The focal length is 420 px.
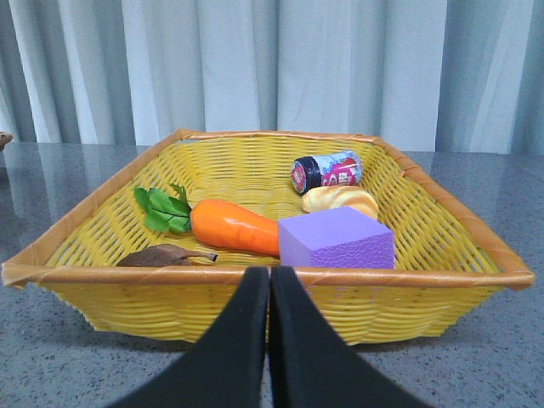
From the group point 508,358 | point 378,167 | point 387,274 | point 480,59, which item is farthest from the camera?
point 480,59

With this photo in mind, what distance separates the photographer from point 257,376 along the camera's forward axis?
2.55 inches

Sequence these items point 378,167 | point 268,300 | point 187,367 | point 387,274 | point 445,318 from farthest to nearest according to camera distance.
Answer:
point 378,167, point 445,318, point 387,274, point 268,300, point 187,367

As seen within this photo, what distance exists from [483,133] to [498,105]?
49mm

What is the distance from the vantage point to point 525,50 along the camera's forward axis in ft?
2.112

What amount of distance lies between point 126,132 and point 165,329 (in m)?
0.581

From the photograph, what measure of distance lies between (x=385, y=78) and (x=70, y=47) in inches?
20.28

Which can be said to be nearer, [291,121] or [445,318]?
[445,318]

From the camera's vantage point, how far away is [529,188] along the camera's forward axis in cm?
56.4

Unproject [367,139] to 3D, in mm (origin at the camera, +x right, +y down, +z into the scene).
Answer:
(132, -73, 562)

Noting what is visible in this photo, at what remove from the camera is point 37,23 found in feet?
2.285

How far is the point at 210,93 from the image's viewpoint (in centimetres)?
70.8

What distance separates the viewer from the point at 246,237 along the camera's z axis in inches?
14.14

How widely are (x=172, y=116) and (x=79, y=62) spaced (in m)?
0.169

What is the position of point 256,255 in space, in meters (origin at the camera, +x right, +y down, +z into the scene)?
(-0.012, 0.055, 0.373)

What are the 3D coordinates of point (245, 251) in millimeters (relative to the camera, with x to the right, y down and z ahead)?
(-22, 52, 380)

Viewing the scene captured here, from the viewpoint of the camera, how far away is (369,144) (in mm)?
559

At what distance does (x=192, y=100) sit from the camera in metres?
0.724

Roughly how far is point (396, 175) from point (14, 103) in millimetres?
687

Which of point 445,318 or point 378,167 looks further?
point 378,167

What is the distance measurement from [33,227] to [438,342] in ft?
1.297

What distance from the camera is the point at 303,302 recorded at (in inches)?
3.43

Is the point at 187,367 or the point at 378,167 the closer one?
the point at 187,367
